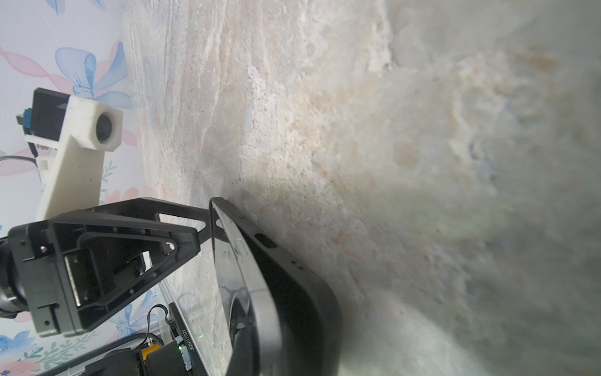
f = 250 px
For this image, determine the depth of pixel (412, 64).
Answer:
Approximately 0.085 meters.
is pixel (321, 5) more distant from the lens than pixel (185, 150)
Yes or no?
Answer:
no
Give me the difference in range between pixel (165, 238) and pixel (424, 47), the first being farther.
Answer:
About 0.060 meters.
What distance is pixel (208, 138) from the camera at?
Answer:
It's 0.209 meters away.
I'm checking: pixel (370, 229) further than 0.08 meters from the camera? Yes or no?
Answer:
yes
